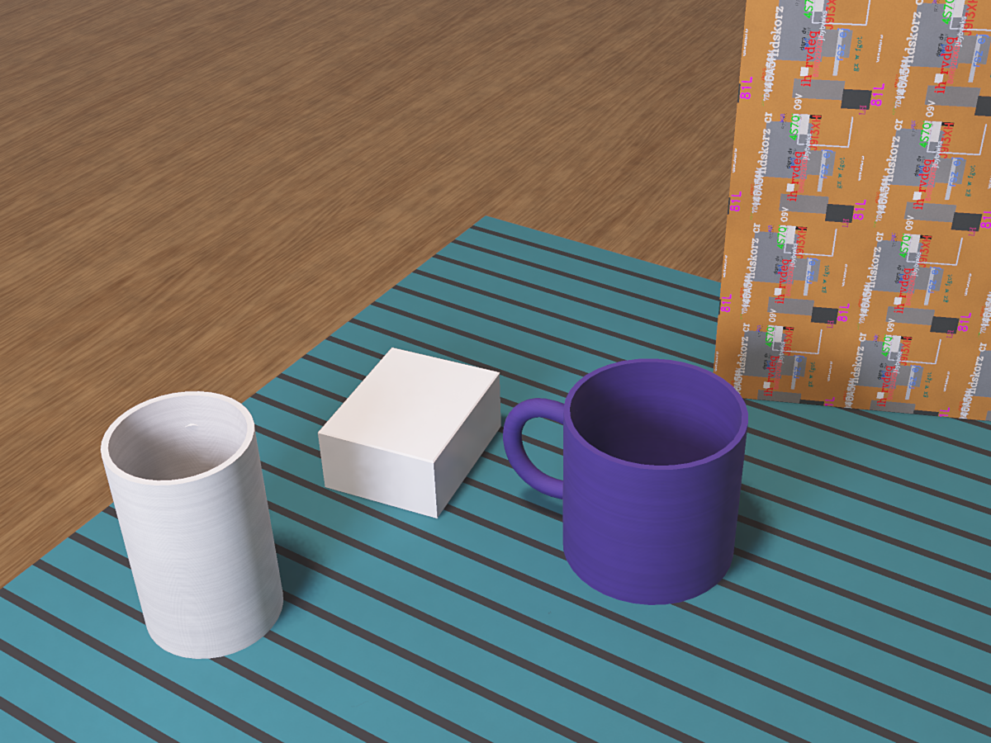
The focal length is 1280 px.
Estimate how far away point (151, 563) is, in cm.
57.8
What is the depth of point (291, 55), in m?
3.590
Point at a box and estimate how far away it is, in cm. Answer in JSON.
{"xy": [411, 431], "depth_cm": 68.5}
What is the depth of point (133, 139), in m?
3.171
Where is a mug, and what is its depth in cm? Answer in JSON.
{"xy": [636, 506], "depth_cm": 59.6}
